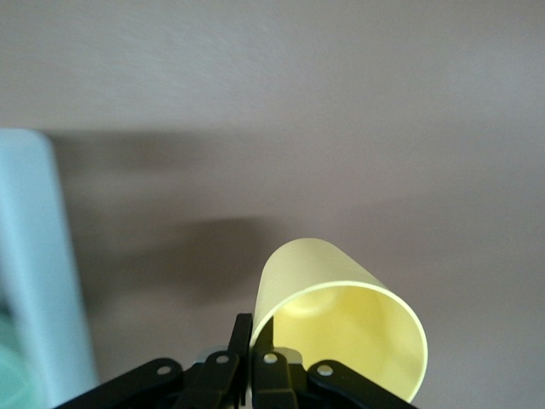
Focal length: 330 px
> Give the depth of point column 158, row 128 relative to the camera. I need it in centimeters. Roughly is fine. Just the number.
24
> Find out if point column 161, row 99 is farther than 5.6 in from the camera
Yes.
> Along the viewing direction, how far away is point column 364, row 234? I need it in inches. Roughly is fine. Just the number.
13
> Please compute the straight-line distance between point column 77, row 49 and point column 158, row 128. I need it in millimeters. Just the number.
68
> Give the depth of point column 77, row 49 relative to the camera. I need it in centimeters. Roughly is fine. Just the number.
21
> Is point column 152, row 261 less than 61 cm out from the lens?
Yes.
